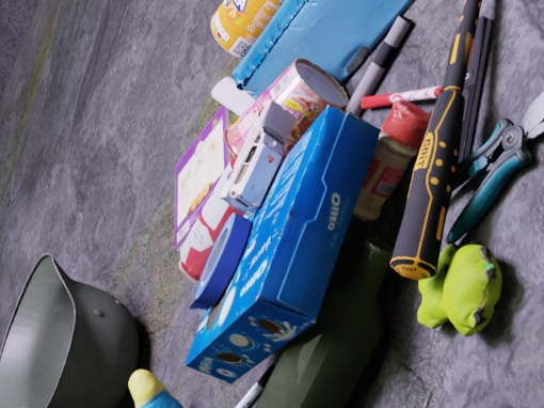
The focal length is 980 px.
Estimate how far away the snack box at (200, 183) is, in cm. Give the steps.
Endpoints: (225, 110), (176, 247)
Real size ≈ 18.1 cm
Apparent size = √((225 - 176)² + (247 - 110)²) = 145 px
Depth = focal length · real size / apparent size = 980 · 18.1 / 145 = 122.3 cm
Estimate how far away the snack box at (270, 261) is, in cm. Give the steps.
Endpoints: (355, 118), (228, 383)
Real size ≈ 27.0 cm
Apparent size = √((355 - 228)² + (383 - 118)²) = 294 px
Depth = focal length · real size / apparent size = 980 · 27.0 / 294 = 90.0 cm
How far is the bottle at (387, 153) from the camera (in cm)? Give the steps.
Endpoints: (413, 102), (369, 220)
Real size ≈ 11.2 cm
Apparent size = √((413 - 369)² + (220 - 102)²) = 126 px
Depth = focal length · real size / apparent size = 980 · 11.2 / 126 = 87.1 cm
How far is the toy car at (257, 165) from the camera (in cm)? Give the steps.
Endpoints: (290, 112), (232, 206)
Real size ≈ 10.6 cm
Apparent size = √((290 - 232)² + (206 - 112)²) = 110 px
Depth = focal length · real size / apparent size = 980 · 10.6 / 110 = 94.4 cm
